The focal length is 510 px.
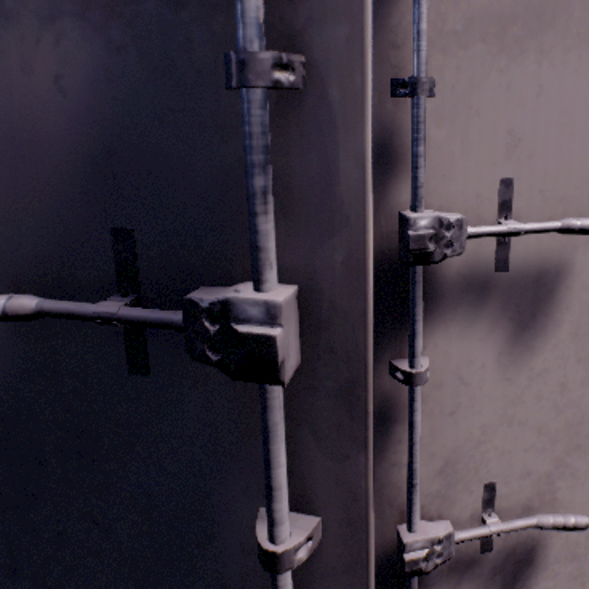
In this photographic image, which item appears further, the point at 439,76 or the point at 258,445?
the point at 439,76

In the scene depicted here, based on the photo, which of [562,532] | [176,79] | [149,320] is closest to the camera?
[176,79]

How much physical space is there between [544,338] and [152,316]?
1335mm

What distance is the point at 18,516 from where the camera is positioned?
4.55 feet

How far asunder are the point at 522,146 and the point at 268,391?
111 centimetres

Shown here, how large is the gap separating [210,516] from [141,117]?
820 millimetres

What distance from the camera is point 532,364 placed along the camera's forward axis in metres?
1.72

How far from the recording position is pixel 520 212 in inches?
60.3

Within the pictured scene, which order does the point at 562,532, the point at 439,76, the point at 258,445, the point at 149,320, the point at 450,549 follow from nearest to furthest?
1. the point at 149,320
2. the point at 258,445
3. the point at 439,76
4. the point at 450,549
5. the point at 562,532

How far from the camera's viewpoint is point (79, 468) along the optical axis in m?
1.26

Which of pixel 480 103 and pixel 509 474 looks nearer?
pixel 480 103

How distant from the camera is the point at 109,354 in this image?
44.0 inches

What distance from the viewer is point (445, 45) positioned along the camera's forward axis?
4.38ft

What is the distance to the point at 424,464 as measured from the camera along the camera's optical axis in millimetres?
1805

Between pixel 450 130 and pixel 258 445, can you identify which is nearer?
pixel 258 445

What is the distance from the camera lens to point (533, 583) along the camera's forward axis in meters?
2.06

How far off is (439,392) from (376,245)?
57 cm

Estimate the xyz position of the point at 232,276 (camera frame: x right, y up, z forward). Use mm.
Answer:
(-106, 39, 954)

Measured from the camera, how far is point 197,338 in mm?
920

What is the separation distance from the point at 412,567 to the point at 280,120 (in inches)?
61.7

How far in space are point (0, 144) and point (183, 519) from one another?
85 cm

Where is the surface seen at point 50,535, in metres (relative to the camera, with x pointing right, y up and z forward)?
(-0.56, -0.55, 1.37)

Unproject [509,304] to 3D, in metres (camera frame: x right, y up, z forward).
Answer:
(0.72, -0.03, 1.64)
